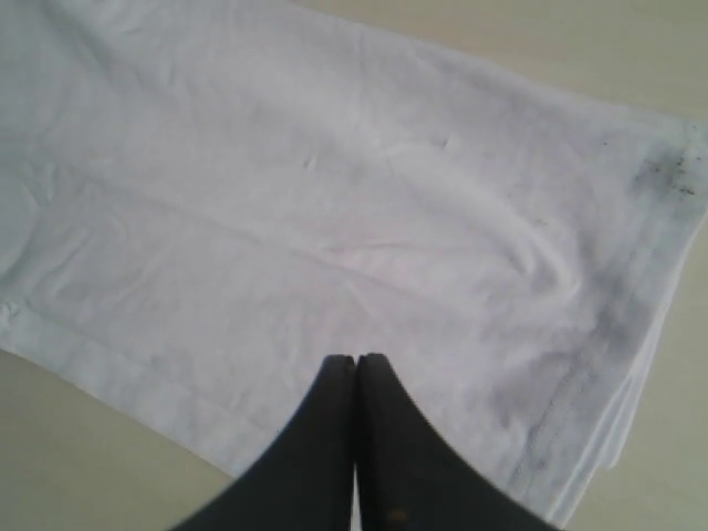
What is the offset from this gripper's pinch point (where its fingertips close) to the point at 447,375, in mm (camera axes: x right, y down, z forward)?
(46, 32, 150)

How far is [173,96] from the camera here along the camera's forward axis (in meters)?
0.300

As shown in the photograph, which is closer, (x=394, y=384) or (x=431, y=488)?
(x=431, y=488)

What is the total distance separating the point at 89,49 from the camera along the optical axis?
318mm

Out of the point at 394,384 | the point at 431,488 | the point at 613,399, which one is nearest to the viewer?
the point at 431,488

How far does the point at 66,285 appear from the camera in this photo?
294 millimetres

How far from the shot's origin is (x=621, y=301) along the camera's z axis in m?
0.263

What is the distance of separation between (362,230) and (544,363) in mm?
111

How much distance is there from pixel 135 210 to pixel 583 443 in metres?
0.251

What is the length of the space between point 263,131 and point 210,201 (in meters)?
0.047

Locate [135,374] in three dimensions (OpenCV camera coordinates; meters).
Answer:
(-0.114, 0.069, 0.290)

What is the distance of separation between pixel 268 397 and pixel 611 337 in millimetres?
171

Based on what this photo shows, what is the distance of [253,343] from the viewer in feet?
0.936

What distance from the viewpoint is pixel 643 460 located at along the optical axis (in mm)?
253

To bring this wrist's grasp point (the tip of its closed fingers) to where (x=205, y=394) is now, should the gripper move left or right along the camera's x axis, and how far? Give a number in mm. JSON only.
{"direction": "left", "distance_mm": 78}

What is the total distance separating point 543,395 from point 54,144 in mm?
290

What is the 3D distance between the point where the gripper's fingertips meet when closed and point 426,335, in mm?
158

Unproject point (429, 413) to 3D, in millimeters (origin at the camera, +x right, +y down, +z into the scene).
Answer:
(38, 83, 269)

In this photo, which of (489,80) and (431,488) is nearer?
(431,488)

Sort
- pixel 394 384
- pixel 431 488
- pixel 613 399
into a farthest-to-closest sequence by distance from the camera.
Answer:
pixel 613 399 > pixel 394 384 > pixel 431 488

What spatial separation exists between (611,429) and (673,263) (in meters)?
0.084

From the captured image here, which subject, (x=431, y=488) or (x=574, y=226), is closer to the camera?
(x=431, y=488)

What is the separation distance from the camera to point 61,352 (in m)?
0.297

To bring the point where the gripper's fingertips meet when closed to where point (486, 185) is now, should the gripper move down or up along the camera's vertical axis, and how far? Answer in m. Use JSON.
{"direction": "up", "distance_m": 0.063}

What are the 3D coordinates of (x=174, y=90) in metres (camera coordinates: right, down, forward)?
(-0.098, -0.084, 0.301)

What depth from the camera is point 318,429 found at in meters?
0.085

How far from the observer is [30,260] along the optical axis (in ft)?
0.976
